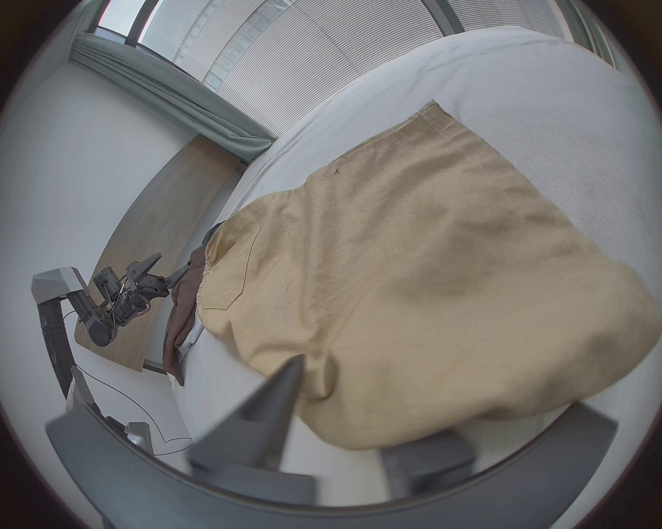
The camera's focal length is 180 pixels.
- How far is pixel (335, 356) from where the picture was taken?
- approx. 9.8 centimeters
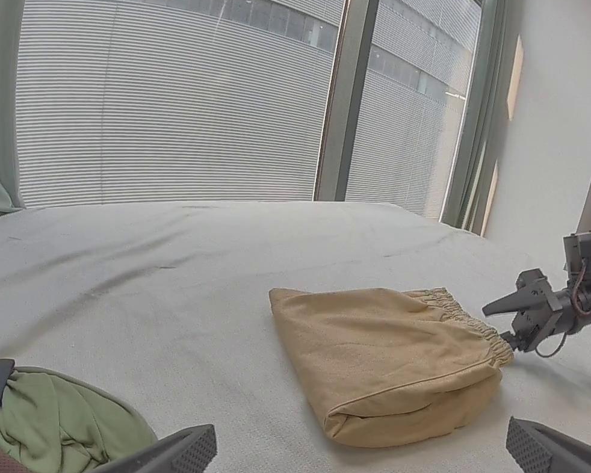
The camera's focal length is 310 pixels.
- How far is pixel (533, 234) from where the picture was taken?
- approx. 165.5 centimeters
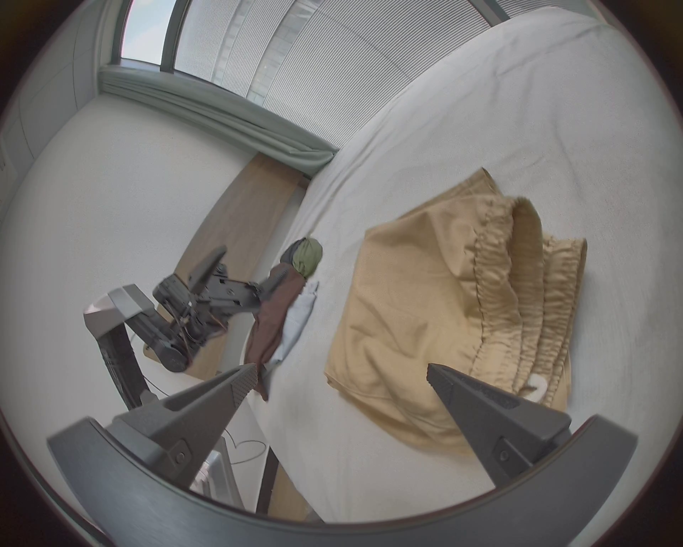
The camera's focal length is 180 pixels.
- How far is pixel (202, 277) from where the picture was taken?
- approx. 17.7 centimeters
